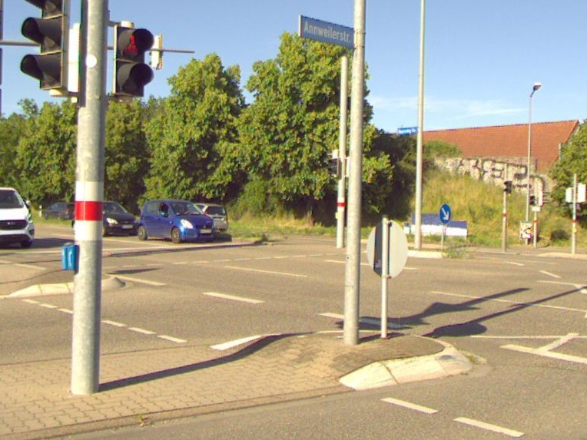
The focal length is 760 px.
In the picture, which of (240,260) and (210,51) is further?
(210,51)

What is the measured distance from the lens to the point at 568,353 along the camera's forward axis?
8195 millimetres

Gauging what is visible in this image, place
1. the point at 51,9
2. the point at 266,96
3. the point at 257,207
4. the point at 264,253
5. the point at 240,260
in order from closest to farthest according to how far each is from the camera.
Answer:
1. the point at 51,9
2. the point at 240,260
3. the point at 264,253
4. the point at 266,96
5. the point at 257,207

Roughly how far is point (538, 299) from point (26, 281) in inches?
329

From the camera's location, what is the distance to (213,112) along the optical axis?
5384 centimetres

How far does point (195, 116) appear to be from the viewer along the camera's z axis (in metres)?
52.4

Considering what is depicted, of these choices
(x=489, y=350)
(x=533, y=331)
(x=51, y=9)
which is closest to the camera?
(x=51, y=9)

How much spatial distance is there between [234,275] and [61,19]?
949 cm

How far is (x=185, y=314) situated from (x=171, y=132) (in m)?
42.2

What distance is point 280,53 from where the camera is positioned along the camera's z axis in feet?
157

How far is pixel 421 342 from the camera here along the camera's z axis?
769 centimetres

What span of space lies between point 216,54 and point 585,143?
25.6m

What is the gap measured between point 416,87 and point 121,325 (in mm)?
16302

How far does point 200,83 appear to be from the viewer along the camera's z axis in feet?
180

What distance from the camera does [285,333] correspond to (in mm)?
7909

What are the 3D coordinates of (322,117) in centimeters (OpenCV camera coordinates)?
(161, -589, 4524)

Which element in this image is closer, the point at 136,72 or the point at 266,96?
the point at 136,72

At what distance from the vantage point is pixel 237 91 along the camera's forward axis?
56.8 meters

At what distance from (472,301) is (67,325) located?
6231 millimetres

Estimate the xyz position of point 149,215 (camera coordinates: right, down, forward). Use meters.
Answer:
(-5.52, -0.17, 28.32)

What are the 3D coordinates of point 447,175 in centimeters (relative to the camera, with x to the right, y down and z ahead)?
(1008, -289, 5161)

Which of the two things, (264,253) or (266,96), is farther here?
(266,96)

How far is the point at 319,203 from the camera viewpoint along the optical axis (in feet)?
169
